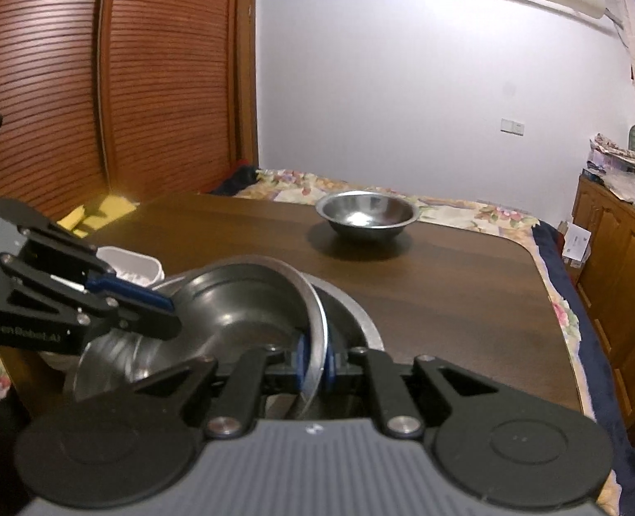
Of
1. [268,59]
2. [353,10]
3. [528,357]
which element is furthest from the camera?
[268,59]

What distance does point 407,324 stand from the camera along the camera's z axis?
24.6cm

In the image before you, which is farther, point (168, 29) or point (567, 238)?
point (567, 238)

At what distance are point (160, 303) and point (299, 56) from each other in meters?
2.39

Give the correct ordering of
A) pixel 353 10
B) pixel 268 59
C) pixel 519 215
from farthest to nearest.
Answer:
pixel 268 59
pixel 353 10
pixel 519 215

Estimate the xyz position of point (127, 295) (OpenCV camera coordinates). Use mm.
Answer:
(-110, 21, 151)

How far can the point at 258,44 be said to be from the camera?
203.6cm

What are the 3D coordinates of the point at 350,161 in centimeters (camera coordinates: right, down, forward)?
(25.0, -72.1, 220.4)

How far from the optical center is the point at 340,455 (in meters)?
0.05

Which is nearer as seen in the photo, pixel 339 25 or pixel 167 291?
pixel 167 291

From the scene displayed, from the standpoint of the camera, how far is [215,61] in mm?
1122

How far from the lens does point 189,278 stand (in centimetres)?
17.1

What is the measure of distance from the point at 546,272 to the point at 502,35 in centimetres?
168.1

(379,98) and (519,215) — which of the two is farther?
(379,98)

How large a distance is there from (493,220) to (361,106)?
1.31 metres

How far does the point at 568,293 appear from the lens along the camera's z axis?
0.72 metres

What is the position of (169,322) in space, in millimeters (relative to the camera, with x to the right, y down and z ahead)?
(-85, 37, 159)

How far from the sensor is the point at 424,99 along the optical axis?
1787 millimetres

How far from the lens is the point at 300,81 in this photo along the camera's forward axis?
6.780 ft

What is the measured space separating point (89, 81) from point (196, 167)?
64.0 centimetres

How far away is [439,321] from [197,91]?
1297 mm

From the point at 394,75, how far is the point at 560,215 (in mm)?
1544

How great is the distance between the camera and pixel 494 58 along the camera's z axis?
4.739ft
